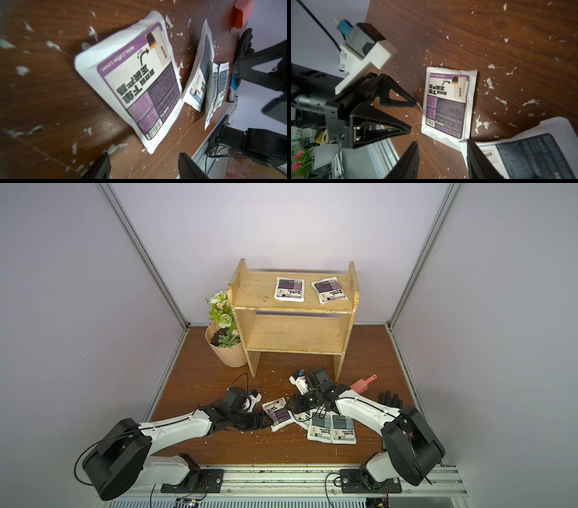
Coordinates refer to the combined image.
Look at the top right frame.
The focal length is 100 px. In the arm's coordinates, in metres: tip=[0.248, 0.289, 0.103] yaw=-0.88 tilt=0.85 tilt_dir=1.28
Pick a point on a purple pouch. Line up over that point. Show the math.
Purple pouch: at (448, 105)
Where the gripper would land: (464, 133)
Error right in the image ≈ -0.027 m
Error up in the image ≈ 0.042 m
Image right, in the arm's axes = (cos(yaw), sin(yaw)) = (cos(-0.88), sin(-0.88)) = (0.637, -0.771)
Image up, in the arm's axes = (-sin(yaw), cos(yaw)) = (0.771, 0.637)
Move = error right × image right + error up × image up = -0.027 × (0.637, -0.771) + 0.042 × (0.771, 0.637) = (0.015, 0.048) m
New position = tip + move = (0.248, 0.289) + (0.015, 0.048) = (0.263, 0.337) m
Distance to move = √(0.015² + 0.048²) = 0.050 m
Lined up before the move (within 0.02 m)? 0.050 ≥ 0.02, so no
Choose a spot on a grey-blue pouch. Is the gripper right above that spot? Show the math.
Grey-blue pouch: at (524, 155)
Where the gripper would land: (464, 133)
Error right in the image ≈ 0.071 m
Error up in the image ≈ -0.015 m
Image right, in the arm's axes = (cos(yaw), sin(yaw)) = (cos(-0.88), sin(-0.88)) = (0.637, -0.771)
Image up, in the arm's axes = (-sin(yaw), cos(yaw)) = (0.771, 0.637)
Move = error right × image right + error up × image up = 0.071 × (0.637, -0.771) + (-0.015) × (0.771, 0.637) = (0.034, -0.064) m
New position = tip + move = (0.248, 0.289) + (0.034, -0.064) = (0.282, 0.225) m
Distance to move = √(0.034² + (-0.064)²) = 0.072 m
Lined up (within 0.02 m)? 0.072 ≥ 0.02, so no
